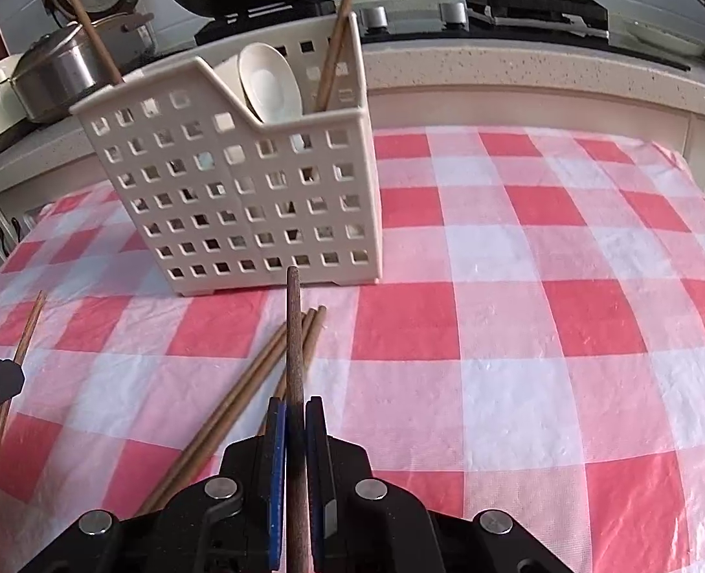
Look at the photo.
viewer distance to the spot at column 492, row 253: 247 mm
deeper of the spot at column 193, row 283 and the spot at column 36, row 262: the spot at column 36, row 262
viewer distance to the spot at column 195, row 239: 219 mm
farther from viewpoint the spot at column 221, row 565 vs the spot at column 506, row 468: the spot at column 506, row 468
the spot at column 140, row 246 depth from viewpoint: 318 mm
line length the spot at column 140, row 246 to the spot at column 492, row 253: 287 mm
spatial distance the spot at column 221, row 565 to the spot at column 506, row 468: 129 mm
